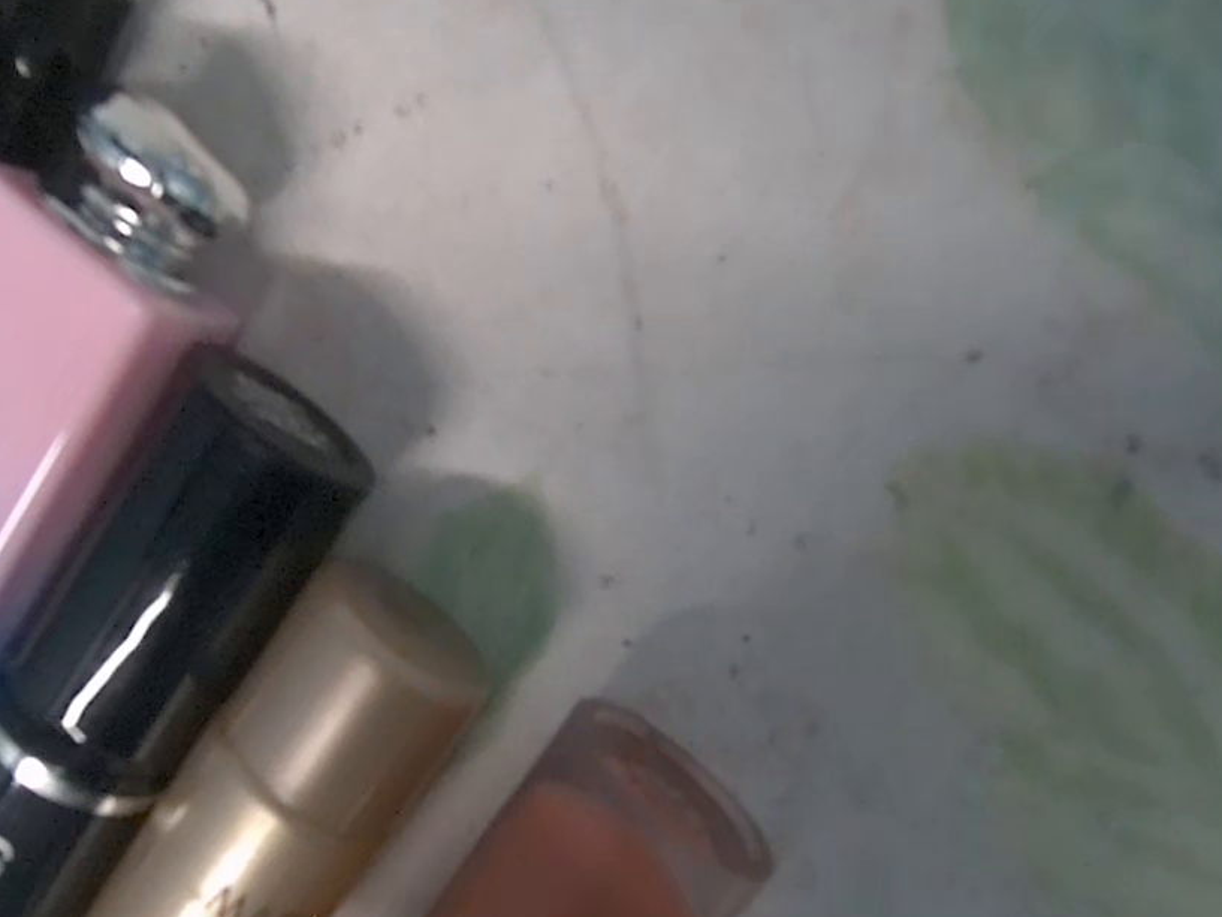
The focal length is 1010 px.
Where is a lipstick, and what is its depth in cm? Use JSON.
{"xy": [199, 557], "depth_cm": 8.9}
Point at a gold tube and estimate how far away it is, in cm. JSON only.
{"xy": [328, 744], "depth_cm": 9.1}
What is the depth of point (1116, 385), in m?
0.089
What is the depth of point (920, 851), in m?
0.099
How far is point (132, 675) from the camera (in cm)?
9.1
